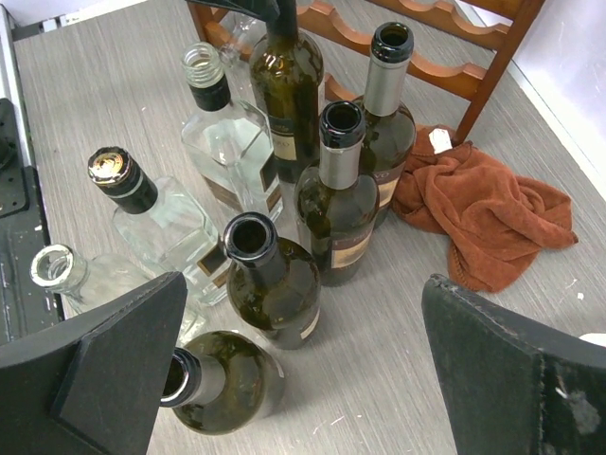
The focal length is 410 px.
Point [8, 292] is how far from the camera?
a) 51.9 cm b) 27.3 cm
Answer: a) 51.9 cm
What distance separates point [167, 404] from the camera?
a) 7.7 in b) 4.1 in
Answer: a) 7.7 in
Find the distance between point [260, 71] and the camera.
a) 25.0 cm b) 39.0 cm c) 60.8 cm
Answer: b) 39.0 cm
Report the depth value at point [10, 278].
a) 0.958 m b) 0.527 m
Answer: b) 0.527 m
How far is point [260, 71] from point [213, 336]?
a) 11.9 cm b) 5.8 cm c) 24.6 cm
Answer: c) 24.6 cm
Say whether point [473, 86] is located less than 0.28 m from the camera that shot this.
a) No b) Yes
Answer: a) No
